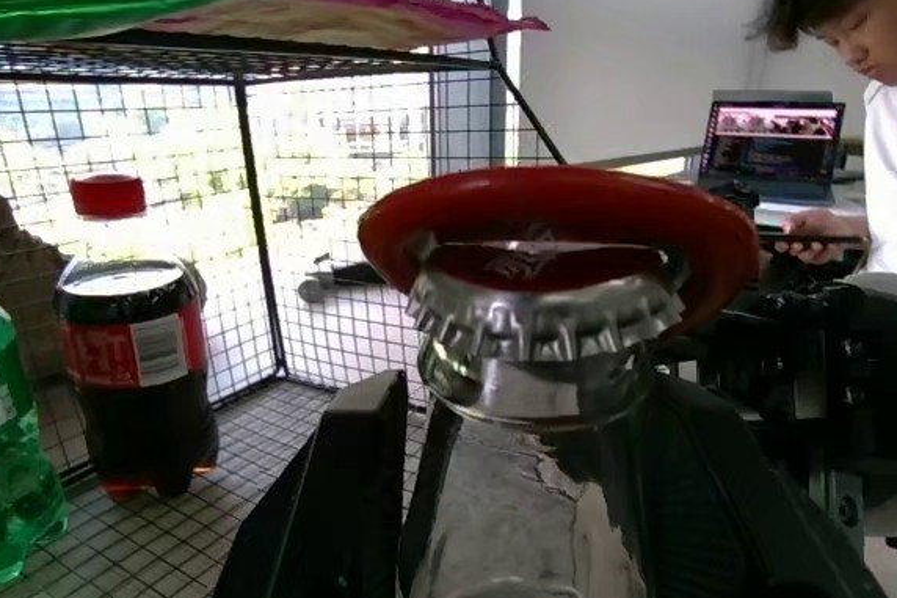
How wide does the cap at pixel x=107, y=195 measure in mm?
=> 19
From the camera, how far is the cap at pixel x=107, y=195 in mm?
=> 268
